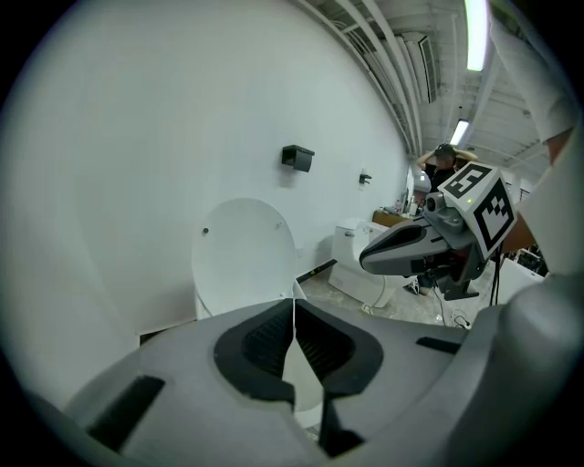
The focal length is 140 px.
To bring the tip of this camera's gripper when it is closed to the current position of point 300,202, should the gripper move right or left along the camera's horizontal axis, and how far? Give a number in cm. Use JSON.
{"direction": "right", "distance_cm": 6.8}

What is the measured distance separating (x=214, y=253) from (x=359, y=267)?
1.027 meters

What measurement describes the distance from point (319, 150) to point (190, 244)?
1.051 metres

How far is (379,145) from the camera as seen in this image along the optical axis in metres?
1.615

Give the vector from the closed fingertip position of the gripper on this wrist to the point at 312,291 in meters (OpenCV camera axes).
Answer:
(0.199, 0.491, 1.104)

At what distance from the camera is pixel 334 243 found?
3.878ft

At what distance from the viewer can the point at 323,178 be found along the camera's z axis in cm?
105.6

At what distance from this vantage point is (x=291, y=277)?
0.553 meters

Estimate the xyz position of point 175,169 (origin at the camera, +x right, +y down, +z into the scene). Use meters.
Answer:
(-0.487, -0.272, 0.457)

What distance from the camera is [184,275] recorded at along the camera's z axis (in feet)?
2.000

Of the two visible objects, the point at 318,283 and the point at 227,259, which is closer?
the point at 227,259

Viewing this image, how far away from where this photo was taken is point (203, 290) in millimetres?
378

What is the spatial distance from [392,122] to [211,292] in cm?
348.9

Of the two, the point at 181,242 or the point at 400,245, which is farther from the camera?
the point at 181,242

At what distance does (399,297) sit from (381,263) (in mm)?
1486

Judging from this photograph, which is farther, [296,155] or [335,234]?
[335,234]

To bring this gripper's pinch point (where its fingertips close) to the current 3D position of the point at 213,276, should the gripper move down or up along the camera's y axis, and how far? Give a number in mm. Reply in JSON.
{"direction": "down", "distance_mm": 88}

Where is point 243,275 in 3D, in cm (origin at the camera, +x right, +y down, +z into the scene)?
(-16.6, 15.3, 46.3)

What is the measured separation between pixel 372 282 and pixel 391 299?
376mm

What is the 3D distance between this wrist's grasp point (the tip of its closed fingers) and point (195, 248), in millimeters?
381

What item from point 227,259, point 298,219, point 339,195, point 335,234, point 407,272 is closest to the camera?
point 407,272

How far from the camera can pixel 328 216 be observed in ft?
4.141

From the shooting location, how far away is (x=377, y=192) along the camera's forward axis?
6.497 feet

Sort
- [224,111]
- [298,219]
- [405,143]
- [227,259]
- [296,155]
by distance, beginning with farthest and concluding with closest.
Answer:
[405,143] → [298,219] → [296,155] → [224,111] → [227,259]

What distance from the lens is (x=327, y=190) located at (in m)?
1.132

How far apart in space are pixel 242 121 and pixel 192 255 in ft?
2.152

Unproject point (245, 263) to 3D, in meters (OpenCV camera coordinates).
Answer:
(-0.158, 0.106, 0.463)
